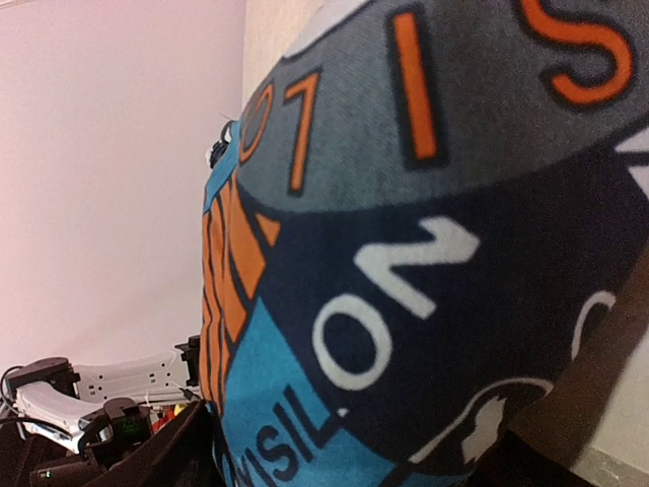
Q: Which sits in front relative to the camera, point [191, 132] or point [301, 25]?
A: Point [301, 25]
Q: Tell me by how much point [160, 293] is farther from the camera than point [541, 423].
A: 65.7 cm
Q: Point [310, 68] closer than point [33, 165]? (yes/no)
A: Yes
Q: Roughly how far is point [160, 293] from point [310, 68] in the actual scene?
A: 78.4 cm
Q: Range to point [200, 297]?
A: 76.4 cm
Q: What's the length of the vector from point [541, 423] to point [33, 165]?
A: 87.8 cm
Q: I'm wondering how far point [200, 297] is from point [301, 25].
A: 66.0 cm
